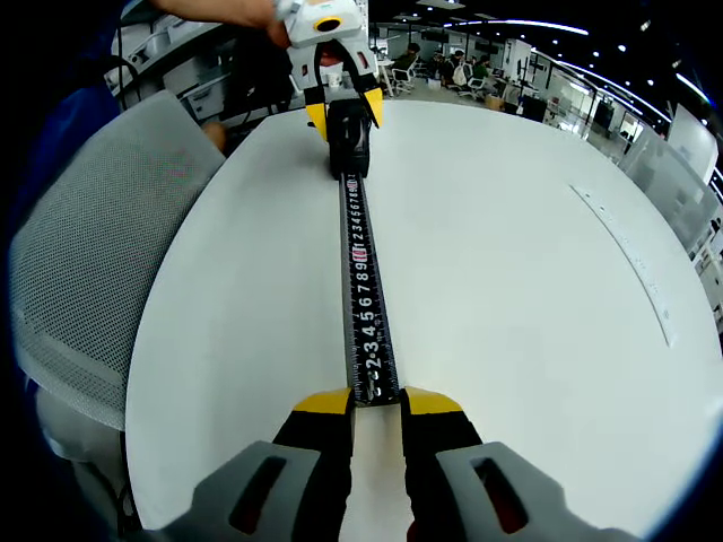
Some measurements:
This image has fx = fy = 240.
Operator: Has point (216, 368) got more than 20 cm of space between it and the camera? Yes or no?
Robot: no
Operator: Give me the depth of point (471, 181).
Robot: 25.5 cm
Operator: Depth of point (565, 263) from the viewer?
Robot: 18.0 cm
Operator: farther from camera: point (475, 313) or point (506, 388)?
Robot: point (475, 313)
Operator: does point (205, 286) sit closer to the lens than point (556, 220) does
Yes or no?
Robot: yes
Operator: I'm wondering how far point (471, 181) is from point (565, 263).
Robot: 14.5 cm
